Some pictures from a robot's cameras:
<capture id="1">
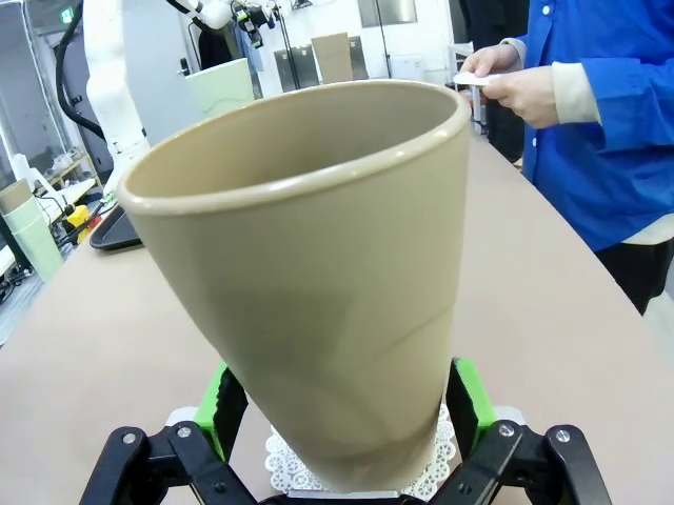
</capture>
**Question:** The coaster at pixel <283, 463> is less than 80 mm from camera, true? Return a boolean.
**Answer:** false

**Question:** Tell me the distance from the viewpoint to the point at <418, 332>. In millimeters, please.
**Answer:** I'd say 83 mm.

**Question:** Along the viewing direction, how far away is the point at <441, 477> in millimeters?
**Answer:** Maybe 157 mm.

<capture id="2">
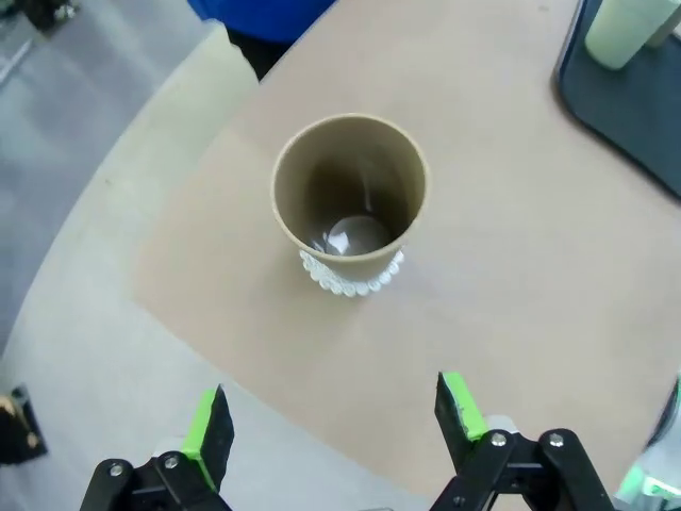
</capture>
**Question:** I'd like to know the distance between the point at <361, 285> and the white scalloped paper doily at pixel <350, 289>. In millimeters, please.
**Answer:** Looks like 10 mm.

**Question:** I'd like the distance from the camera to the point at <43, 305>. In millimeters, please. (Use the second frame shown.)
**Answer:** About 1256 mm from the camera.

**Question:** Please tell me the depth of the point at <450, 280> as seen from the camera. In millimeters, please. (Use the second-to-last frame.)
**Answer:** Its depth is about 83 mm.

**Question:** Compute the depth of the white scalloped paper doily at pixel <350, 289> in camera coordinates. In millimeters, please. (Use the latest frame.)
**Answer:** Close to 346 mm.

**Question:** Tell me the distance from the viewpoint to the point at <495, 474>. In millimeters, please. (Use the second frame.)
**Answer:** Maybe 78 mm.

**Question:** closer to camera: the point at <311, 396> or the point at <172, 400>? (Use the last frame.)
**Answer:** The point at <311, 396> is nearer the lens.

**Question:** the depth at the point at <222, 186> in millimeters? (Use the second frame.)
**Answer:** Somewhere near 377 mm.

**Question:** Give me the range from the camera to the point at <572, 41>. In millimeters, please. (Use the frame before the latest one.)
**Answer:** Approximately 380 mm.

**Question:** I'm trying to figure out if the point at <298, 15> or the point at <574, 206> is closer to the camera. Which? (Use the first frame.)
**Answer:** That would be the point at <574, 206>.

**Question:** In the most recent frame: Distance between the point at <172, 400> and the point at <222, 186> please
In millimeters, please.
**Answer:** It comes to 1054 mm.

